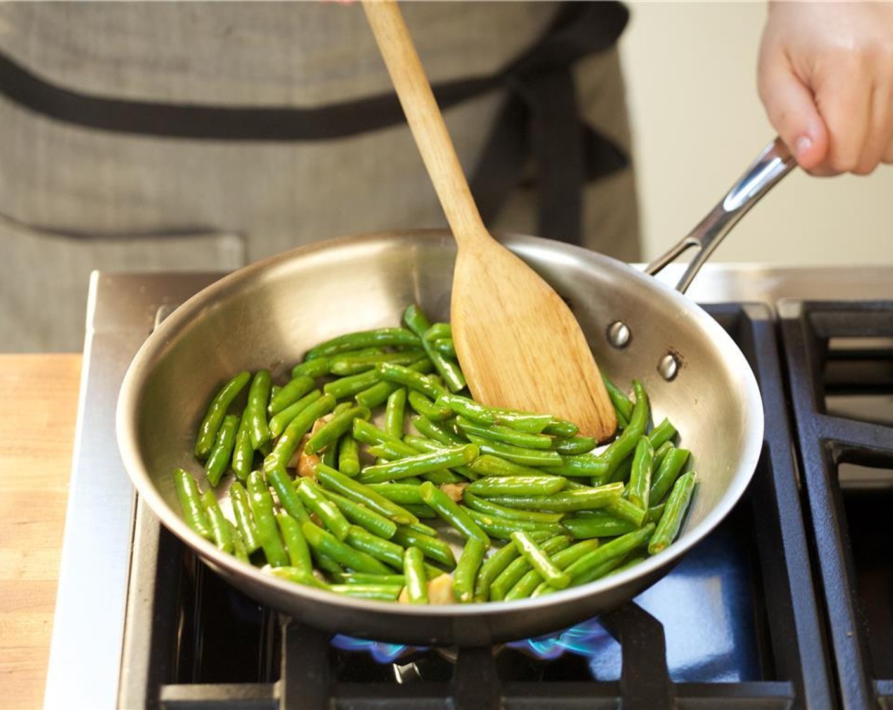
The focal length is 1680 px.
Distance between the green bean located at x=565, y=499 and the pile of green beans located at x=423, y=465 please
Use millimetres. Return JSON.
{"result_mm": 58}

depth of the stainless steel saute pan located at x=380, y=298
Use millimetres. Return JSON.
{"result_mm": 765}

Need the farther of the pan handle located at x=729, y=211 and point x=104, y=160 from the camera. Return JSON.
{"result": "point x=104, y=160"}

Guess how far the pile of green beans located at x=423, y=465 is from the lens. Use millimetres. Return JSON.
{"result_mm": 674}

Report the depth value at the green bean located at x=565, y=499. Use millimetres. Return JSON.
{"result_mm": 665}

